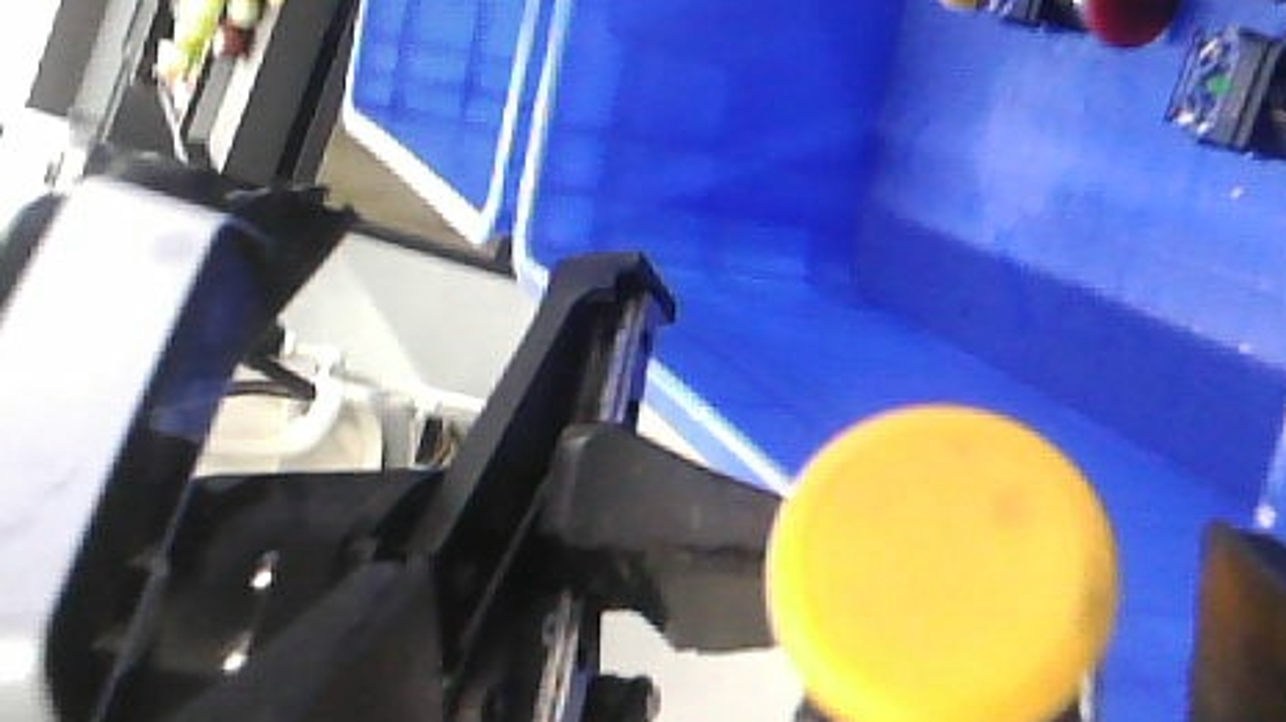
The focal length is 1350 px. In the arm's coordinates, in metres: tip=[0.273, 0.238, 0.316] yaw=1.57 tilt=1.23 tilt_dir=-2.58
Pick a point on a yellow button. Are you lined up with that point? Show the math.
Yellow button: pixel (941, 557)
Spot straight below the gripper: (1062, 689)
Gap right in the picture: about -0.008 m
Gap up in the picture: about 0.014 m
Picture right, in the arm's axes = (cos(yaw), sin(yaw)) = (cos(1.57), sin(1.57)) = (0.001, 1.000)
Picture up, in the arm's axes = (-sin(yaw), cos(yaw)) = (-1.000, 0.001)
Move = gap right * picture right + gap up * picture up = -0.008 * (0.001, 1.000) + 0.014 * (-1.000, 0.001) = (-0.014, -0.008) m
New position = tip + move = (0.273, 0.238) + (-0.014, -0.008) = (0.259, 0.230) m
Distance to move = sqrt((-0.014)^2 + (-0.008)^2) = 0.016 m
Lined up (within 0.02 m)? 0.016 < 0.02, so yes
